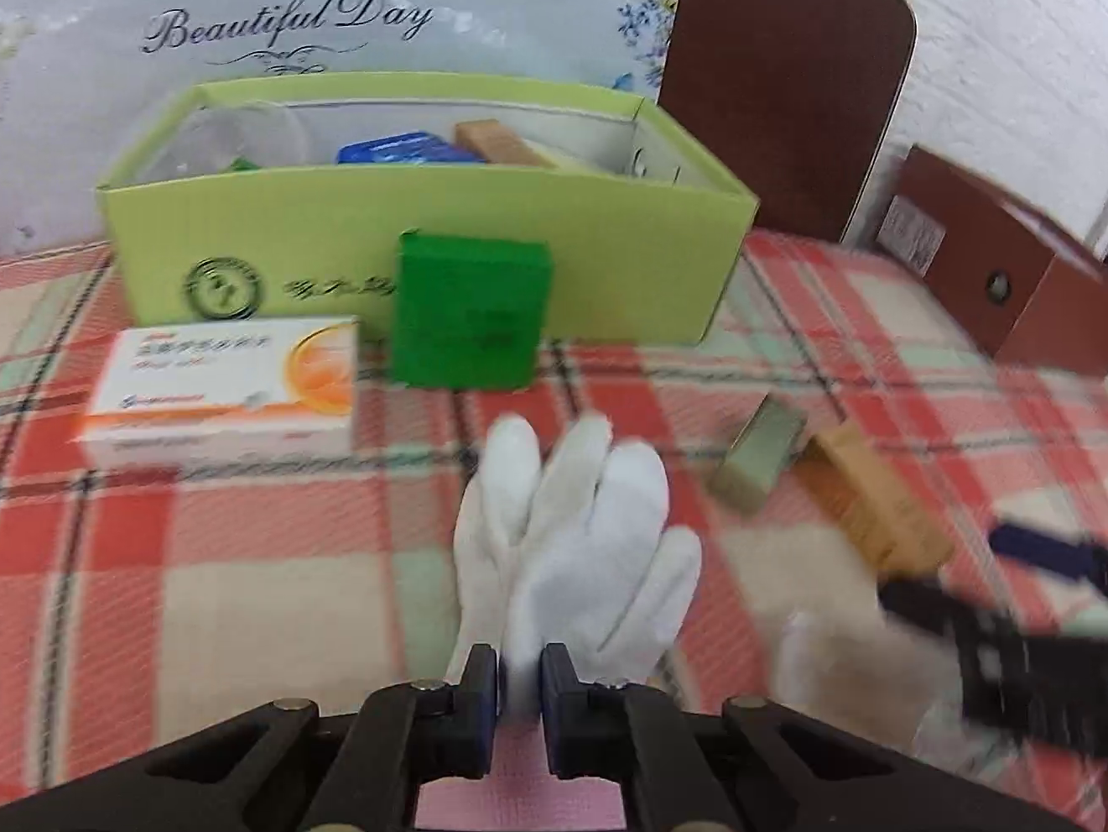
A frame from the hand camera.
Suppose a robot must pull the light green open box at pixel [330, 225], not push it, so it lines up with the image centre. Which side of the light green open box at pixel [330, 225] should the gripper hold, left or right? right
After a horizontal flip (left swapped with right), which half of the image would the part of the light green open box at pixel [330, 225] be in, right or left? right
